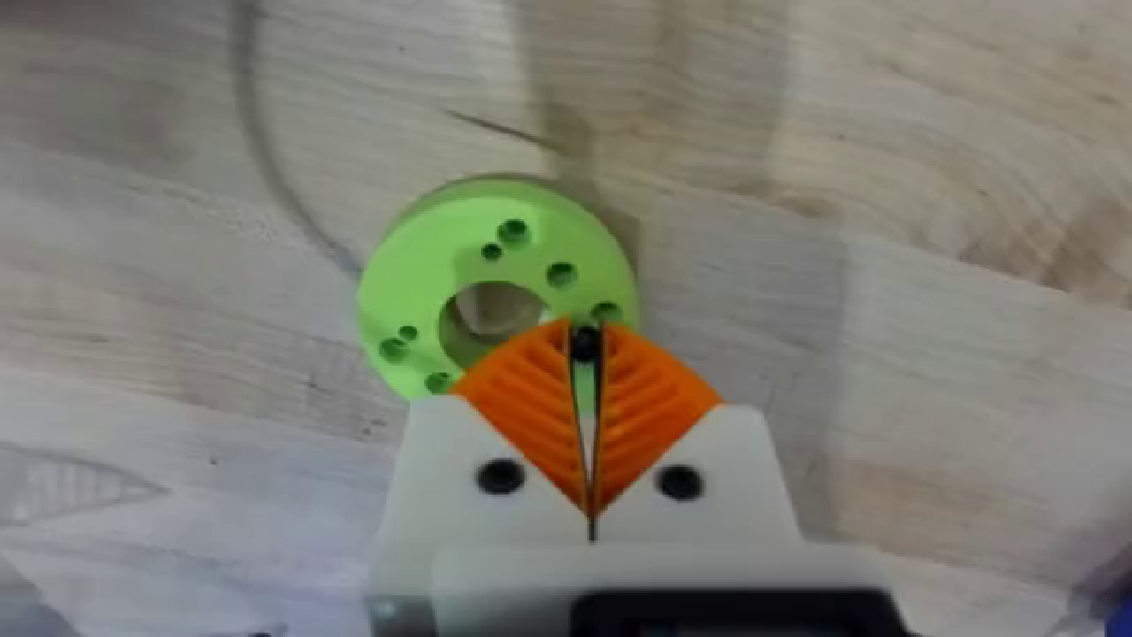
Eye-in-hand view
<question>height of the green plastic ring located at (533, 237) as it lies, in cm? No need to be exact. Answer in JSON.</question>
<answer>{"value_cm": 4}</answer>
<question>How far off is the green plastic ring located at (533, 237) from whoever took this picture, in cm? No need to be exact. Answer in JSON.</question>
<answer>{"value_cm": 19}</answer>
